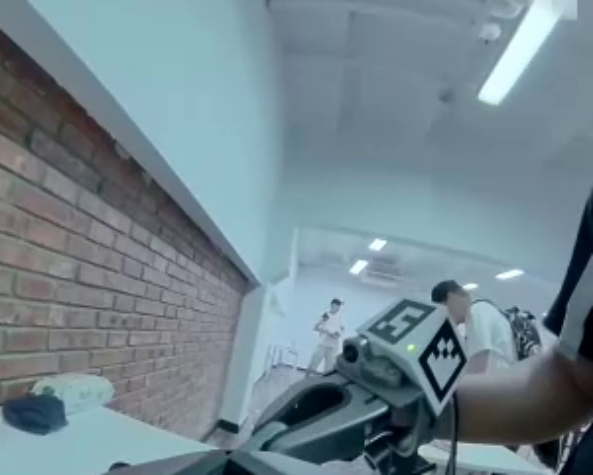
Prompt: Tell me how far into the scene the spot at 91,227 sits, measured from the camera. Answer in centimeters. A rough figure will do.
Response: about 64 cm

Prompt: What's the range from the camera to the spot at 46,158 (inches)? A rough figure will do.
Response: about 19 in

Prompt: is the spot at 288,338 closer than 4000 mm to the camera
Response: no

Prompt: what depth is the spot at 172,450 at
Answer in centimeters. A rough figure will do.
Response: about 45 cm

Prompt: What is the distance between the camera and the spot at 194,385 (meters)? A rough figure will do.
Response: about 1.52 m

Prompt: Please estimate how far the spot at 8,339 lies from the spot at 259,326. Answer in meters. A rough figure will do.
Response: about 2.23 m

